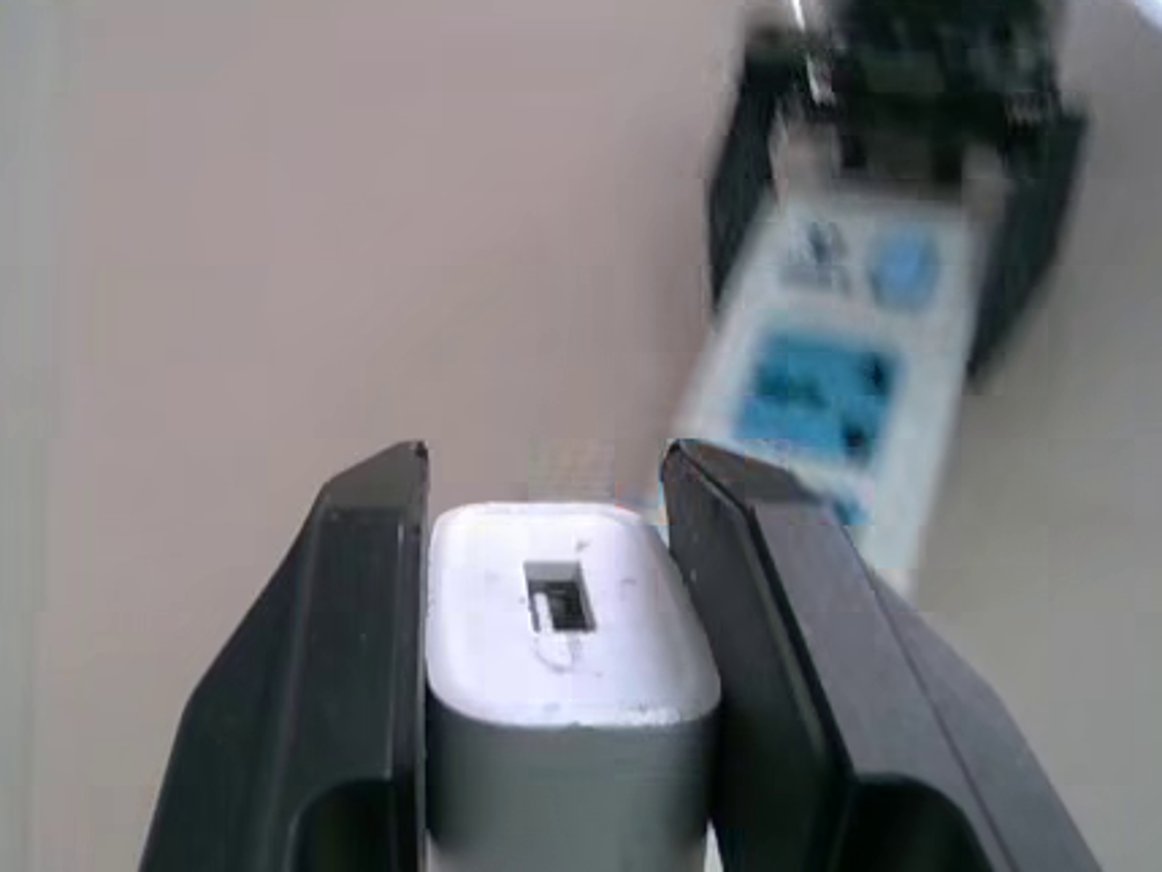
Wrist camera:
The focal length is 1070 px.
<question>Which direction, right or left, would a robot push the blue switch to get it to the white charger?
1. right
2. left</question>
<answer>2.</answer>
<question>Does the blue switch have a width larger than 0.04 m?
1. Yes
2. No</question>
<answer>2.</answer>
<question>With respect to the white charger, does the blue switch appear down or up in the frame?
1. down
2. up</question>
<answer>2.</answer>
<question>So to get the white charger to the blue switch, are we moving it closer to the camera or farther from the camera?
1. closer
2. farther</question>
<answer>2.</answer>
